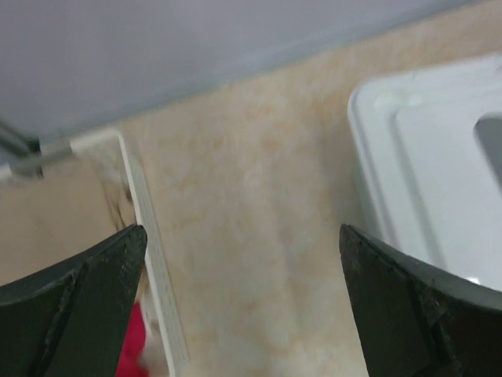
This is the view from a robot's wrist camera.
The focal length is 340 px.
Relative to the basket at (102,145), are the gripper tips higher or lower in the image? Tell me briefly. The gripper tips are lower in the image.
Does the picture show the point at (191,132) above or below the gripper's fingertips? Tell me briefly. The point at (191,132) appears above the gripper's fingertips in the picture.
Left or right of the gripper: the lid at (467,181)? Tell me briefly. Right for the lid at (467,181).
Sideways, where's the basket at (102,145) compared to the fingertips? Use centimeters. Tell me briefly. I'd say 16.7 cm left.
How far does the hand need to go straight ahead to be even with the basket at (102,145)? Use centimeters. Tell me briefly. That'd be 22.0 cm.
